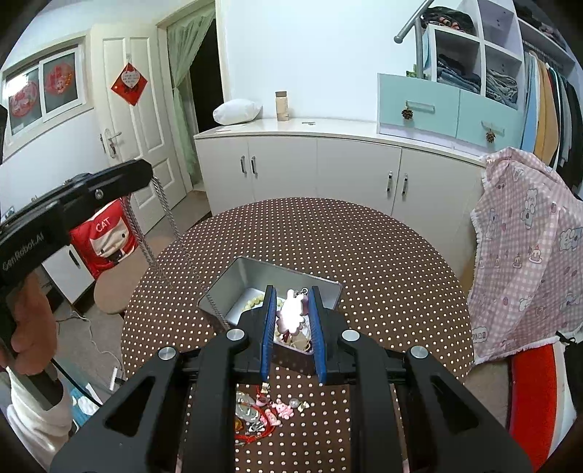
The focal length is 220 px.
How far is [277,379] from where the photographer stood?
8.63 inches

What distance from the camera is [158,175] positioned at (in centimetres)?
182.4

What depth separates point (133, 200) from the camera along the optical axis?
5.087 feet

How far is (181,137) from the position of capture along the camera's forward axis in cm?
199.5

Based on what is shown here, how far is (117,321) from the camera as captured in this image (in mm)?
1001

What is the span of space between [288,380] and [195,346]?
12.8cm

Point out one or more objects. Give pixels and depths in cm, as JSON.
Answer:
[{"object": "pink plush charm", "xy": [290, 312], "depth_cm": 11.6}, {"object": "metal tin", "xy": [255, 277], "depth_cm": 30.5}]

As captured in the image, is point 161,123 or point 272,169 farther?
point 161,123

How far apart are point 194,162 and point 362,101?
182.9cm

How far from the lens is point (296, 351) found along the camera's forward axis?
0.185 metres

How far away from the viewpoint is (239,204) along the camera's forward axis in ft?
4.423

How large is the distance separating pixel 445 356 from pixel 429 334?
4.1 centimetres

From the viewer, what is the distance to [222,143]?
1.133m

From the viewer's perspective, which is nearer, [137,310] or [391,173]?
[137,310]

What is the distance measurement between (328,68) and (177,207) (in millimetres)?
1854

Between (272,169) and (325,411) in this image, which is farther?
(272,169)

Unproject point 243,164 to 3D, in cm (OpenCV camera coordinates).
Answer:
(-25.6, -39.7, 116.2)

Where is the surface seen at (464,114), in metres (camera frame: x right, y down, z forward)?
(0.747, -0.528, 0.639)
